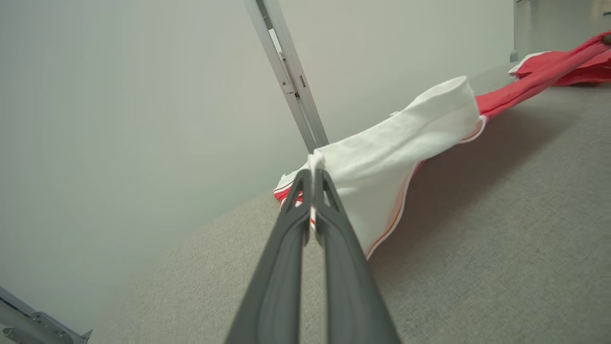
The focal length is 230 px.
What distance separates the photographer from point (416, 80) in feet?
2.83

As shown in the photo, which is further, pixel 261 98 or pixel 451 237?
pixel 261 98

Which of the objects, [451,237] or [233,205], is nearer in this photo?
[451,237]

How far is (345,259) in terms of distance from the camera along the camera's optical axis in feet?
0.21

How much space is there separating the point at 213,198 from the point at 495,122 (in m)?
0.74

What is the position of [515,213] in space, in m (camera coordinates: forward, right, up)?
(0.233, 0.218, -0.052)

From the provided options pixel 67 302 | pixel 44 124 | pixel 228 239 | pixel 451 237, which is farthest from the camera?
pixel 67 302

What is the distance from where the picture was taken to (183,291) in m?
0.32

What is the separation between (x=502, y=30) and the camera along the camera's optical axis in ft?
3.06

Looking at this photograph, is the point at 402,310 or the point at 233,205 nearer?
the point at 402,310

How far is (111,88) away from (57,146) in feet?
0.69

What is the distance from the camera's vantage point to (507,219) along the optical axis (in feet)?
0.76

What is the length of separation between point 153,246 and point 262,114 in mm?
553

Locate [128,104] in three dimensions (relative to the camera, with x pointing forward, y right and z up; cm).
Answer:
(59.5, -45.9, 15.4)

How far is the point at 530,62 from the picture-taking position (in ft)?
1.40

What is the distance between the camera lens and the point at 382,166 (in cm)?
11.7

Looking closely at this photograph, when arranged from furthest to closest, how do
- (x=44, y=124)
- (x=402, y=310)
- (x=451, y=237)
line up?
(x=44, y=124), (x=451, y=237), (x=402, y=310)

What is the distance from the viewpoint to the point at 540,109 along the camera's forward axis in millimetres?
354

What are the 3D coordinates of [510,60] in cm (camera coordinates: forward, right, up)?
(100.8, 92.3, 46.2)

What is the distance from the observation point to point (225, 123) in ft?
2.27

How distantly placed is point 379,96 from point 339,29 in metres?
0.26

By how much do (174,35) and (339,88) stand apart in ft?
1.60

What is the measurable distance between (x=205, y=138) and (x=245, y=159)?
5.24 inches
